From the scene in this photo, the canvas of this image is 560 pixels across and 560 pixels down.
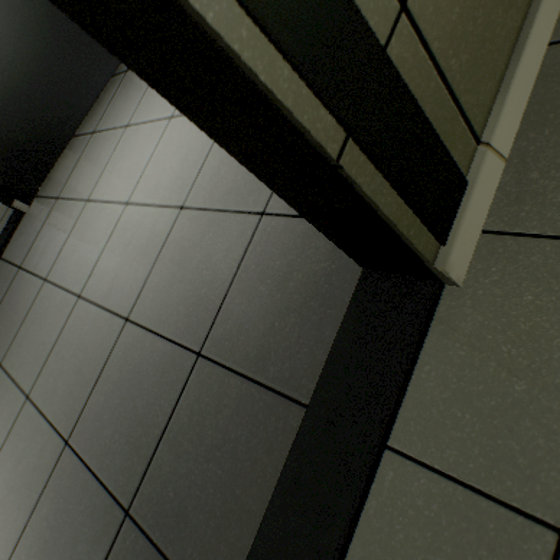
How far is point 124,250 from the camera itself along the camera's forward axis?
204 cm

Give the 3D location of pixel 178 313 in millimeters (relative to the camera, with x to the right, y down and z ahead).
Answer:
(-357, 118, 1594)

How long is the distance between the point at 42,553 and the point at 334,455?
1179 millimetres

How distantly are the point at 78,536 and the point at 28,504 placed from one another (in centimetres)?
40

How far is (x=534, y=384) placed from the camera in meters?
0.84

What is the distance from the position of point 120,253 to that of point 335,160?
1587 millimetres

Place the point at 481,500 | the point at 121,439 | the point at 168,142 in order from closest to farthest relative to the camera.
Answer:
1. the point at 481,500
2. the point at 121,439
3. the point at 168,142

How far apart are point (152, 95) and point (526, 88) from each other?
2.12 meters

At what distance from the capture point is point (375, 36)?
70cm

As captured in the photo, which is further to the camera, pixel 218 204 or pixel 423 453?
pixel 218 204

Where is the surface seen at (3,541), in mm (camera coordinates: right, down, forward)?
(-1034, 976, 1688)

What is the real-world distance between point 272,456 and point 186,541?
0.33m

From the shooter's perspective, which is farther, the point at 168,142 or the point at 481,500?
the point at 168,142

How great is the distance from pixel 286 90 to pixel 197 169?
4.59 feet

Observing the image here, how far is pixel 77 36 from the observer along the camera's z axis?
2968 millimetres

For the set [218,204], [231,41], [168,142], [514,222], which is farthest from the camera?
[168,142]

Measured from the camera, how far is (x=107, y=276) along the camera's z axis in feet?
6.71

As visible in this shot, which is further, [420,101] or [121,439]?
[121,439]

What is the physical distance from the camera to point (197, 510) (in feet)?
3.90

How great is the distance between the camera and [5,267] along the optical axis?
9.97 ft

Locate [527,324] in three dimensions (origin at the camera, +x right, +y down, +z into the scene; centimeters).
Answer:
(46, 8, 89)

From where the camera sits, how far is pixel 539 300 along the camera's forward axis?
2.92ft

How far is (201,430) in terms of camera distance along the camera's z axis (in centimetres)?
129
